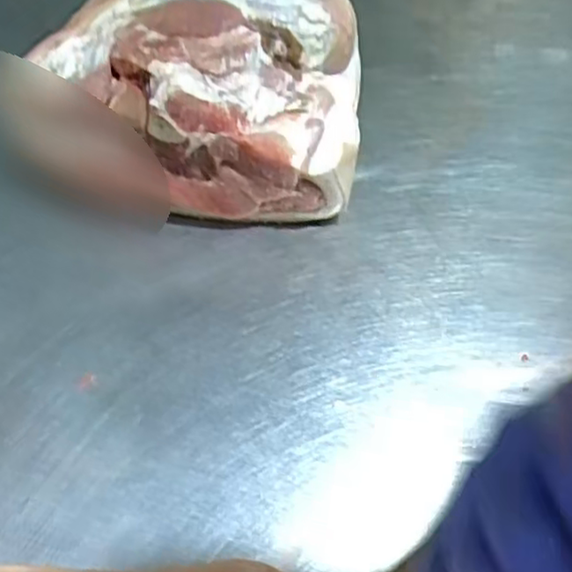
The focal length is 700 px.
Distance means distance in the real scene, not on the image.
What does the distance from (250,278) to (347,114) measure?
18.5cm

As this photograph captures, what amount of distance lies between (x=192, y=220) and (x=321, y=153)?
15.1 cm

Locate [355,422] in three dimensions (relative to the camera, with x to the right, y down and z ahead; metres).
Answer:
(0.055, 0.108, 0.548)

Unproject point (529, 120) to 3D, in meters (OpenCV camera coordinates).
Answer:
(0.269, -0.183, 0.781)

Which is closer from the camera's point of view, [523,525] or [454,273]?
[523,525]

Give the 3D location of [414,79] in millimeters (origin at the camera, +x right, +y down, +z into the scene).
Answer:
(151, -243, 835)

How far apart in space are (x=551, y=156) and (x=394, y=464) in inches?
15.98

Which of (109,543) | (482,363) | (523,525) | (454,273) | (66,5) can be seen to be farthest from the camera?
(66,5)

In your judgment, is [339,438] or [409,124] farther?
[409,124]

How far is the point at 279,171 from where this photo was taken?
24.59 inches

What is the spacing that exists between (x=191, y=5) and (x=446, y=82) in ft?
1.070

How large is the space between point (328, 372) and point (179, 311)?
0.491ft

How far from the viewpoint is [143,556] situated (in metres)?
0.486

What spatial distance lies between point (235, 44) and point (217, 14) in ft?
0.133

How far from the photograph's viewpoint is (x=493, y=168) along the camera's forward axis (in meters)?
0.728

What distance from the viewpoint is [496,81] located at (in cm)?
81.9

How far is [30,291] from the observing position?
25.32 inches

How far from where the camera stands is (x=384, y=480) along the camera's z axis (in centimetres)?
51.6

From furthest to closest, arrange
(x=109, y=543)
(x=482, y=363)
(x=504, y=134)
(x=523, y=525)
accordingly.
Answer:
(x=504, y=134)
(x=482, y=363)
(x=109, y=543)
(x=523, y=525)

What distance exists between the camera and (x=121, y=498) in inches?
20.22

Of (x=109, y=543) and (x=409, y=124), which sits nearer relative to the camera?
(x=109, y=543)

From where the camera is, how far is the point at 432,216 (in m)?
0.686

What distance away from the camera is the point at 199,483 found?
51.9 centimetres
